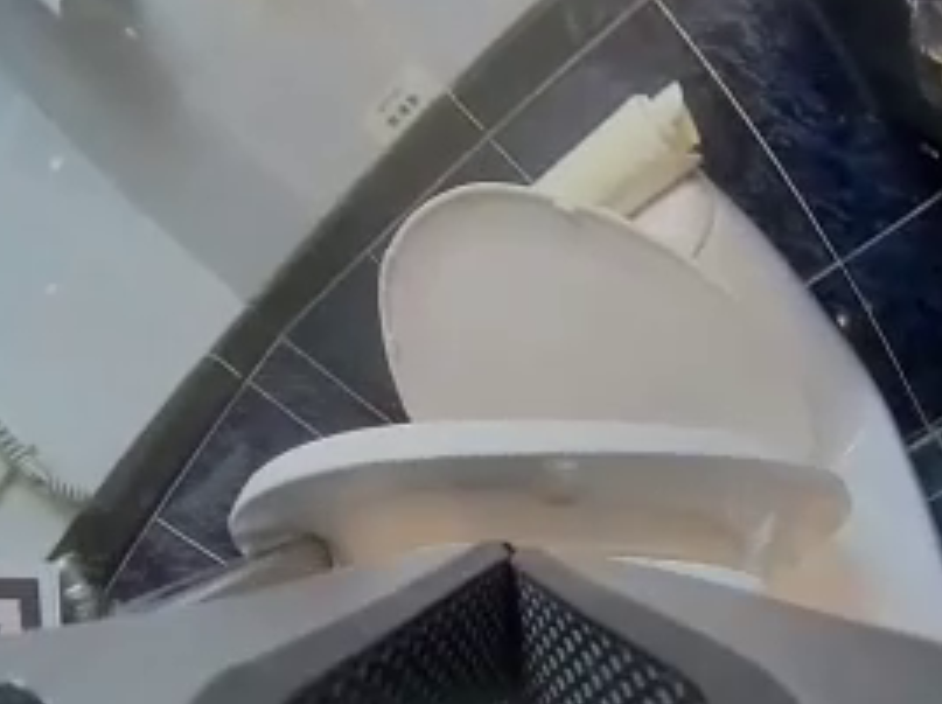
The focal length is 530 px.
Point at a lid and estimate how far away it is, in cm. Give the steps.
Location: (527, 302)
Opposite edges: (379, 294), (762, 331)
Span in pixels = √((762 - 379)² + (331 - 294)²) = 385 px
Physical span ≈ 33.0 cm
Depth = focal length · physical span / span in pixels = 530 · 33.0 / 385 = 45.4 cm
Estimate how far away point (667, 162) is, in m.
0.473
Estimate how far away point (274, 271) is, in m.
0.714
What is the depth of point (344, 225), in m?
0.660
